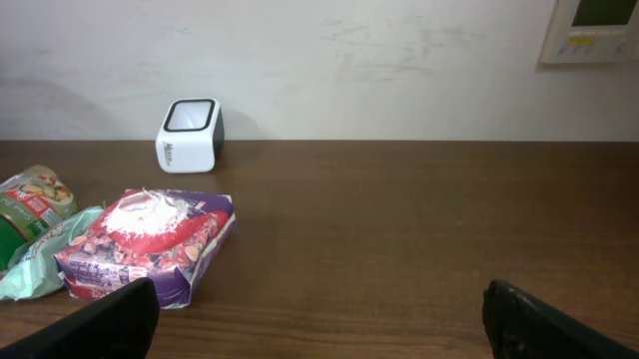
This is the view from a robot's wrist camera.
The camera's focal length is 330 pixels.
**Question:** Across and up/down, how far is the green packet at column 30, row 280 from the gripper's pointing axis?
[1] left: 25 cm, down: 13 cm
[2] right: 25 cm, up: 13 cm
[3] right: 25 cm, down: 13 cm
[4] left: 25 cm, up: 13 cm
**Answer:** [1] left: 25 cm, down: 13 cm

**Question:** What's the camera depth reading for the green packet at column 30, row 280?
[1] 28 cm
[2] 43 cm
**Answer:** [1] 28 cm

